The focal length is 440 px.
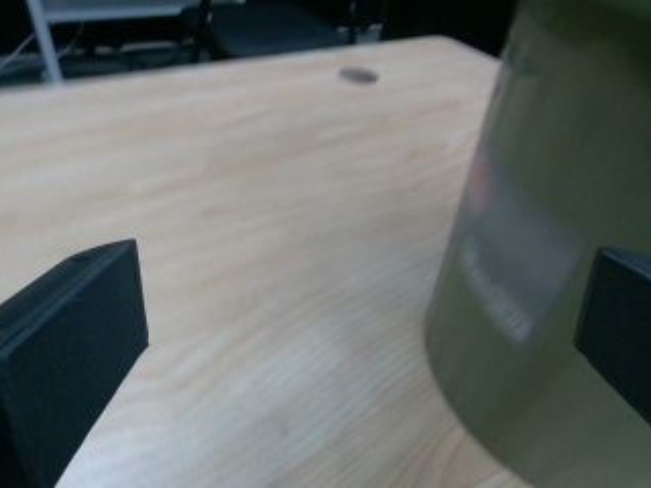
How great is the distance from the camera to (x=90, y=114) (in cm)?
39.7

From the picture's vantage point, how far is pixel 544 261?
15.5cm

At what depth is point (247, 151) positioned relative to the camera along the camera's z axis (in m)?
0.384

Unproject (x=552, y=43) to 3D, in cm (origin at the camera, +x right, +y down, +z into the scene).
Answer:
(6.8, -6.0, 13.3)

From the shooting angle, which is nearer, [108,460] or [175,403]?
[108,460]

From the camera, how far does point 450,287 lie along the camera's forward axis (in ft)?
0.703

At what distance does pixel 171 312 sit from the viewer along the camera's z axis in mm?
249

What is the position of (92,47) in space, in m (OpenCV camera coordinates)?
(-1.012, -0.853, 1.891)

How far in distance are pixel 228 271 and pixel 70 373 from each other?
0.213m

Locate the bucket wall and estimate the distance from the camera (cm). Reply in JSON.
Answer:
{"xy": [601, 153], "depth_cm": 12.8}

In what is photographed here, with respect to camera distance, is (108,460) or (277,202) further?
(277,202)

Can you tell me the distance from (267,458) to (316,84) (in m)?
0.418

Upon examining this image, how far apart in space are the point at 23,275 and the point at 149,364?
10.2 centimetres

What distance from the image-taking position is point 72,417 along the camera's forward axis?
66 millimetres

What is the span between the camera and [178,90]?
45.3cm

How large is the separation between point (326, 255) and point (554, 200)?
0.569ft

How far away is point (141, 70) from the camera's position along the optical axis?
1.840 metres

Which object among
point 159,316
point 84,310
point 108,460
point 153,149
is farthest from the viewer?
point 153,149
